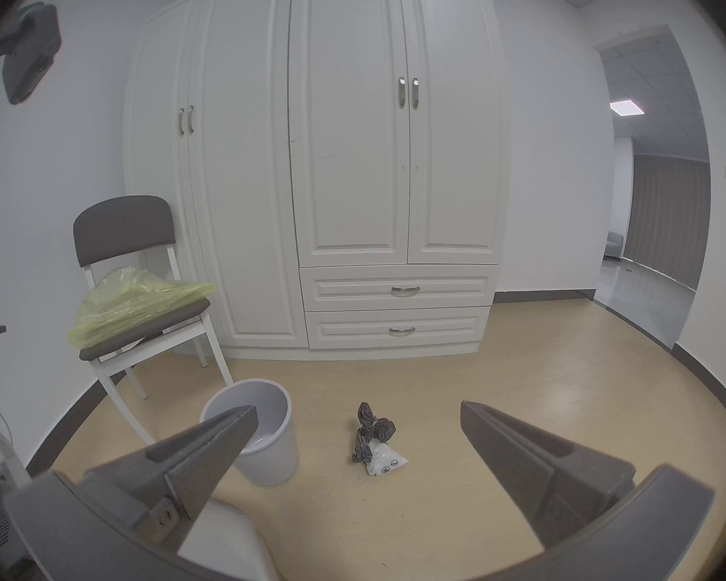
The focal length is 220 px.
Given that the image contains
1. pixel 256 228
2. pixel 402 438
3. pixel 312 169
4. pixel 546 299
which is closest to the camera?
pixel 402 438

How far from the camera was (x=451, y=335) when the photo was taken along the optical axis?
94.4cm

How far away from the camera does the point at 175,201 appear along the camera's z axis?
2.164 feet

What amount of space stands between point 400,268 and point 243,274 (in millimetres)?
601

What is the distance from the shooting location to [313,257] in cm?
78.4

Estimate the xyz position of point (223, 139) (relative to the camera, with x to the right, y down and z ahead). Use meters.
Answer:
(-0.482, -0.534, 0.600)

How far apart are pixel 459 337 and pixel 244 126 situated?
1.19 meters

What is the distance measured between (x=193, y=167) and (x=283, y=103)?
0.40m

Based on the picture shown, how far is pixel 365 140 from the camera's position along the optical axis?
645mm

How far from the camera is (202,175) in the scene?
2.100ft

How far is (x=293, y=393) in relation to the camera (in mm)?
789

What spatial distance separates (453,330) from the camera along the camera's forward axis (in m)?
0.94

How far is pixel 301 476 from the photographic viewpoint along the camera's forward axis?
488mm

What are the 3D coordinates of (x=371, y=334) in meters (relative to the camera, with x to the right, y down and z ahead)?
(0.039, 0.186, 0.921)

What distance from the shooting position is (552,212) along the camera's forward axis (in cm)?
128.0

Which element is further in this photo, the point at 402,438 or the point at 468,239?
the point at 468,239

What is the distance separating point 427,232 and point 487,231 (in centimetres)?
24.6

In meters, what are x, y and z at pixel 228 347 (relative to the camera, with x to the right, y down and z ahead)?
(-0.636, 0.266, 0.924)

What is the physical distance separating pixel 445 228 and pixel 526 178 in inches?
41.18

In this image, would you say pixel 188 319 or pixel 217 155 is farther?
pixel 217 155

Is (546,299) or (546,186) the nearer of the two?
(546,186)

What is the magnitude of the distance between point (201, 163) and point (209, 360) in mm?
885

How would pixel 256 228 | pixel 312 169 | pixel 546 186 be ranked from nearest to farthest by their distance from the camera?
pixel 312 169
pixel 256 228
pixel 546 186
